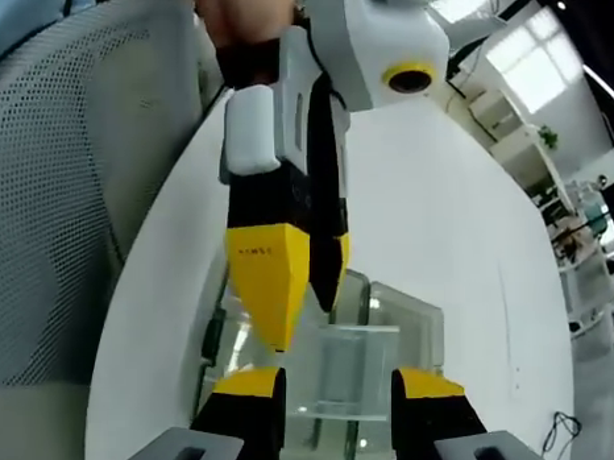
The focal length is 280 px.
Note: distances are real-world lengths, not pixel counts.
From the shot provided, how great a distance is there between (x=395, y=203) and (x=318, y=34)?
30.6cm

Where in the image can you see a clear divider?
(348, 365)

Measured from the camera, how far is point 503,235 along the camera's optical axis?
545 mm

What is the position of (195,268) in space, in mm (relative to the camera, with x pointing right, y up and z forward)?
(-93, -30, 217)

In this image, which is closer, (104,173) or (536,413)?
(104,173)

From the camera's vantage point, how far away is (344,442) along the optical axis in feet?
0.542

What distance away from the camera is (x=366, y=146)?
1.336 ft

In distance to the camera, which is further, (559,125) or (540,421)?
(559,125)

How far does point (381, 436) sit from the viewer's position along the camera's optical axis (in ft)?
0.615

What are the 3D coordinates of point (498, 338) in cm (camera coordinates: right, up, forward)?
(32.3, -18.3, 36.6)

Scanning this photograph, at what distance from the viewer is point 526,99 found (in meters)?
3.323

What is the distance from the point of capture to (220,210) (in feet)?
0.826

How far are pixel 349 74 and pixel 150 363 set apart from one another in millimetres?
226

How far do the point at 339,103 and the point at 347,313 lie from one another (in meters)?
0.172

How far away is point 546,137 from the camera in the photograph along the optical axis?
274.3cm

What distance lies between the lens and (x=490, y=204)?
57.6 centimetres

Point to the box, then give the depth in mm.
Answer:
[420,320], 267 mm

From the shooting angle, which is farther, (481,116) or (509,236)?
(481,116)

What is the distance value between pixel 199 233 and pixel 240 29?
17.1 cm
